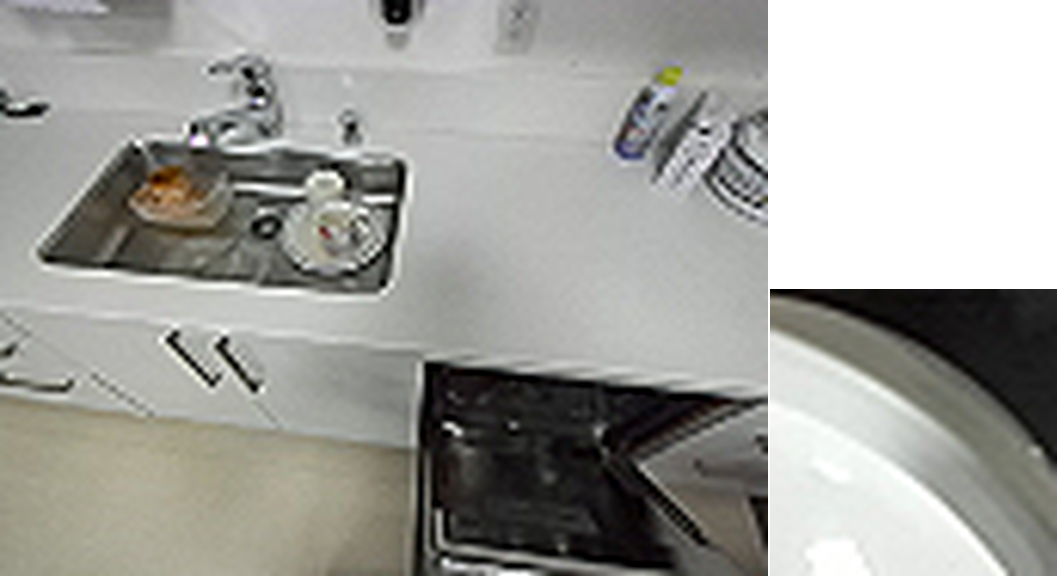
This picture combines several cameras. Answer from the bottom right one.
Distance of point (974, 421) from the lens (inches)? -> 7.5
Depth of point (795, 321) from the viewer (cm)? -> 19.6
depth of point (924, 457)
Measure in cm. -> 17.4
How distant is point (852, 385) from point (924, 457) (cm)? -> 2.7
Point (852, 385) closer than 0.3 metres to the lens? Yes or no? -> yes
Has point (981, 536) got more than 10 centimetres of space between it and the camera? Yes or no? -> yes
